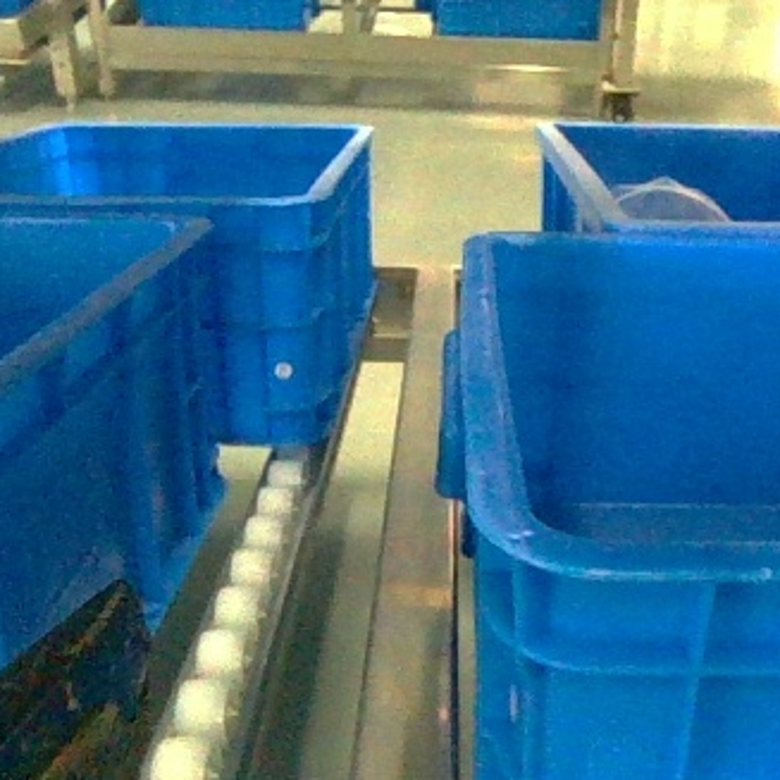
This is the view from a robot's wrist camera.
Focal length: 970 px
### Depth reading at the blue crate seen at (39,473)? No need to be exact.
13 inches.

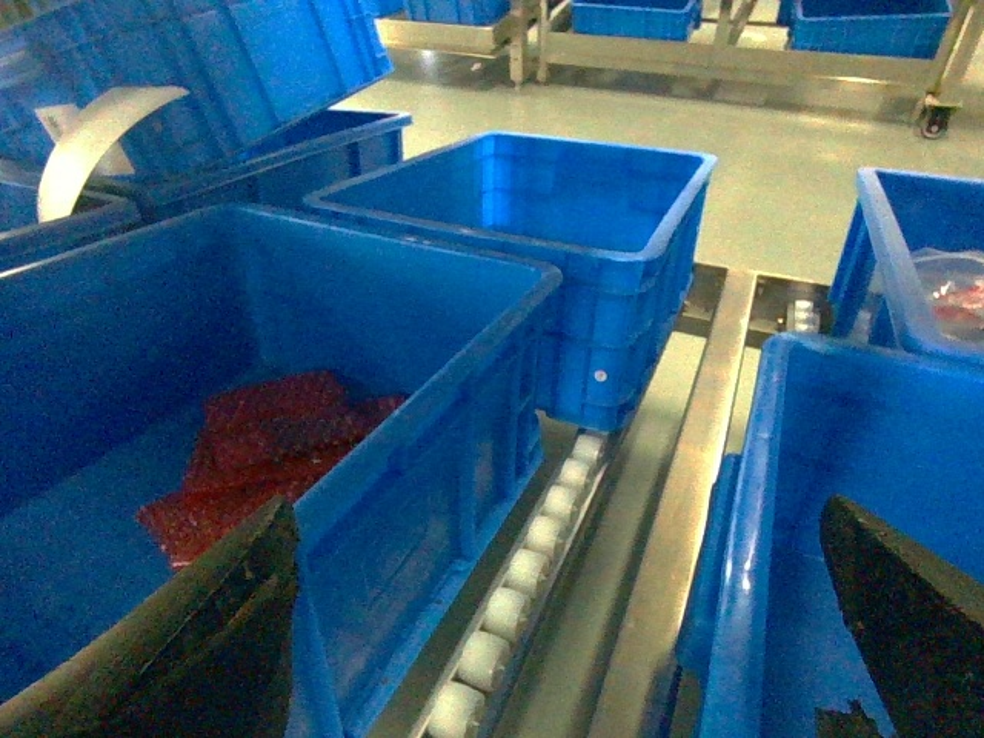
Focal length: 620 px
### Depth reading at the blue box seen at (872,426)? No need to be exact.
15 inches.

